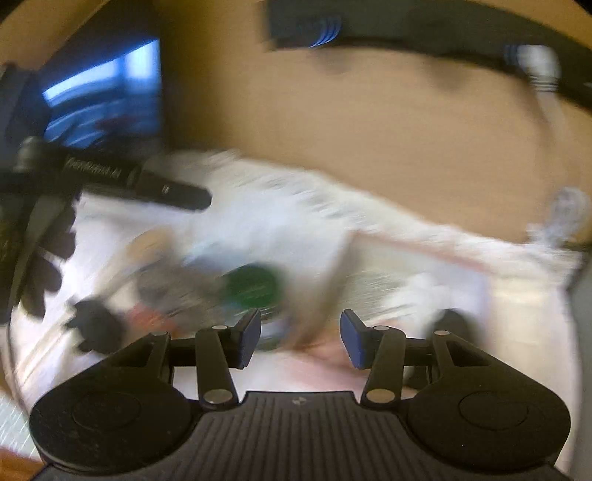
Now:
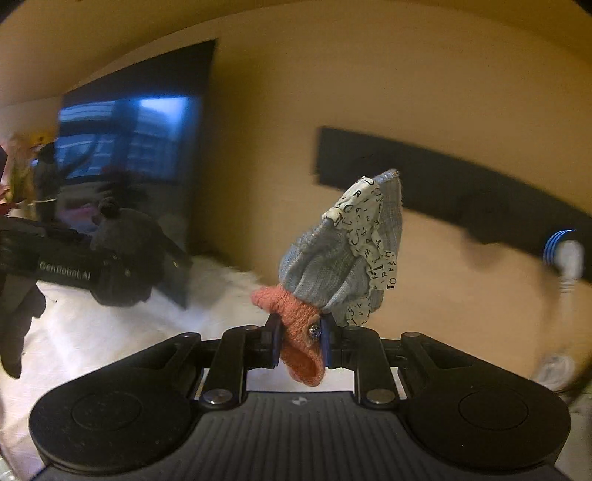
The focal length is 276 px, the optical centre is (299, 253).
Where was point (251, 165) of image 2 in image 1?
[213, 56]
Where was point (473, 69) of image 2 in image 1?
out of view
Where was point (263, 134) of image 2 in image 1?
[219, 27]
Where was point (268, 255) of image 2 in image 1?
[242, 130]
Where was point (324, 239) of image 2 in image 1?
moved
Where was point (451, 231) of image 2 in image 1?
[405, 60]
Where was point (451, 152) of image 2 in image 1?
out of view
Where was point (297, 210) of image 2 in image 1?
[259, 80]
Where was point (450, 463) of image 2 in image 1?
on the gripper
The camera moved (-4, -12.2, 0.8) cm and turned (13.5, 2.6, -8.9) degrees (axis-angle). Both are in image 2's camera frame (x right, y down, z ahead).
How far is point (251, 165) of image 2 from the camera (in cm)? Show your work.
In image 1: (213, 56)
Lens distortion: too large to triangulate
Depth ≈ 41.8 cm
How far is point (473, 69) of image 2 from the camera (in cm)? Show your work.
In image 1: out of view, so can't triangulate
Depth ≈ 21.6 cm
